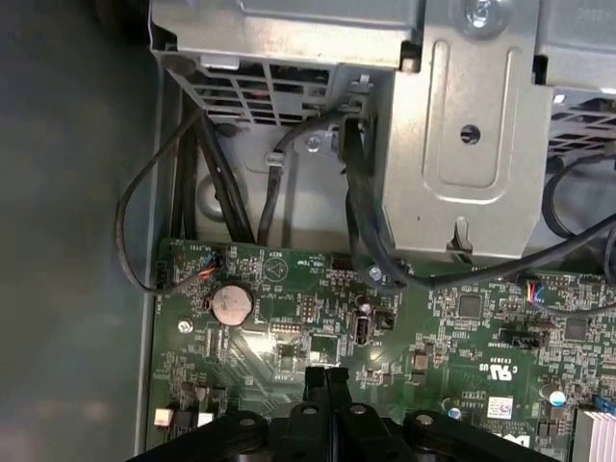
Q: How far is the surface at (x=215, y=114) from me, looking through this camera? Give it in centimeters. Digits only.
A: 18.4
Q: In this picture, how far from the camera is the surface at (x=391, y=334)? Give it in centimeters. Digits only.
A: 19.8
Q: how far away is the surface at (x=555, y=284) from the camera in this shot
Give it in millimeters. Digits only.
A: 199
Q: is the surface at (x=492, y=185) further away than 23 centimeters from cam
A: No
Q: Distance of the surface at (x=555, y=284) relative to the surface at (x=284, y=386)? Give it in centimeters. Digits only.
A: 15.2
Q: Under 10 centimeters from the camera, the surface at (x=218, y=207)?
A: No
